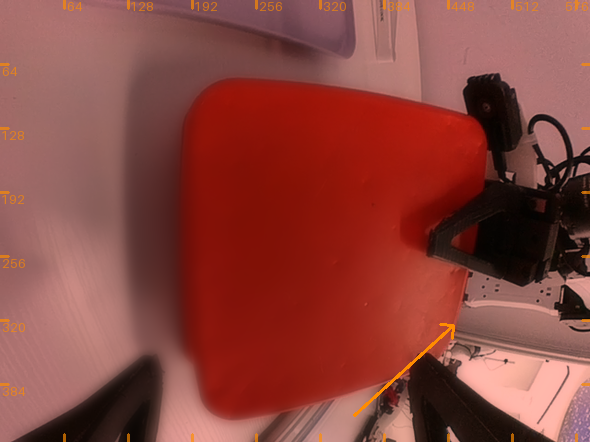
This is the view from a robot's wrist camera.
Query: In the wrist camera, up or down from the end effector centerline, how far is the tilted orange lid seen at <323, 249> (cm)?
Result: up: 0.8 centimetres
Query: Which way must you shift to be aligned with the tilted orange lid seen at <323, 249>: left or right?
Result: right
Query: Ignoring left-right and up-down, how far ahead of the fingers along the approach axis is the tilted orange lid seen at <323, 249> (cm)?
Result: about 6.8 centimetres
